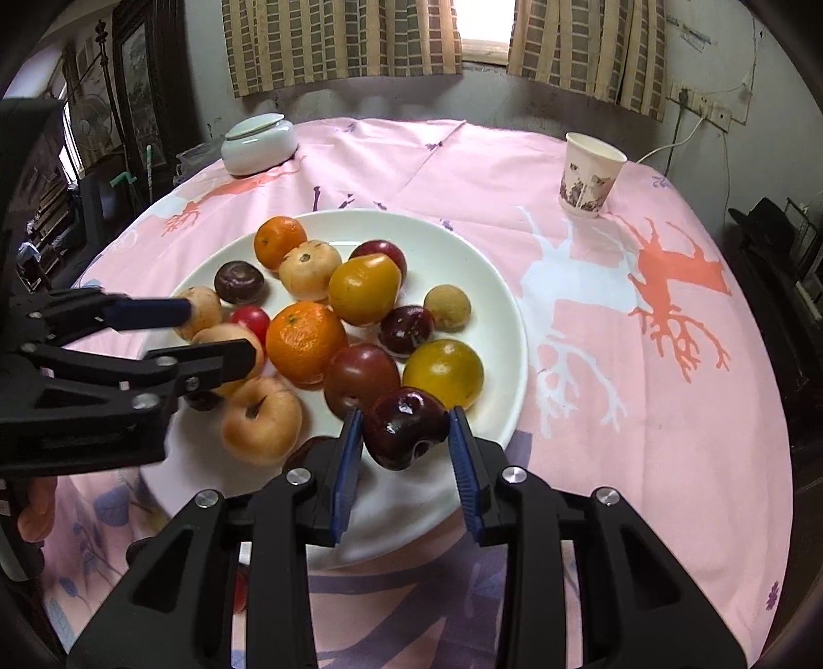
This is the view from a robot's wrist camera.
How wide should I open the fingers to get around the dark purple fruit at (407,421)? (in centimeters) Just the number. 3.3
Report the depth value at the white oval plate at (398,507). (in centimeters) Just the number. 12.9
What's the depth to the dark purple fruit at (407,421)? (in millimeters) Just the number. 112
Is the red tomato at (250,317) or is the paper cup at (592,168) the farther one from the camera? paper cup
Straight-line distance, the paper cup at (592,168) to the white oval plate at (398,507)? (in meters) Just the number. 0.339
